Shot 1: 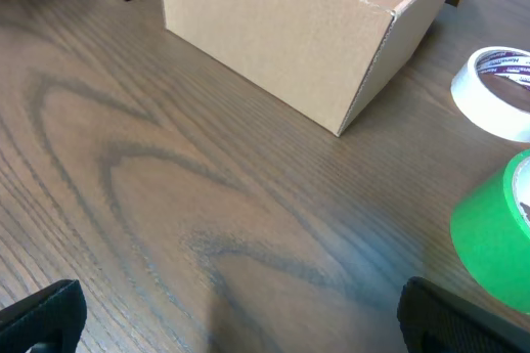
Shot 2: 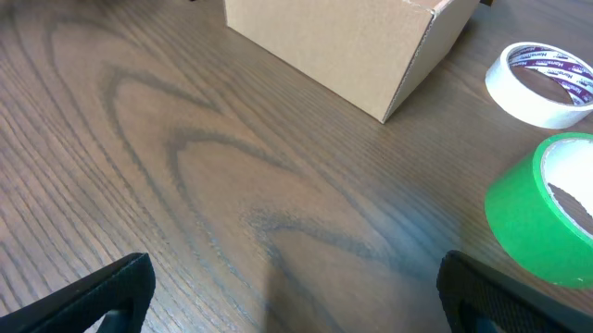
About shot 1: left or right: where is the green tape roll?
Right.
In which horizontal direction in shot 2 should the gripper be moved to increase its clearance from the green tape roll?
Left.
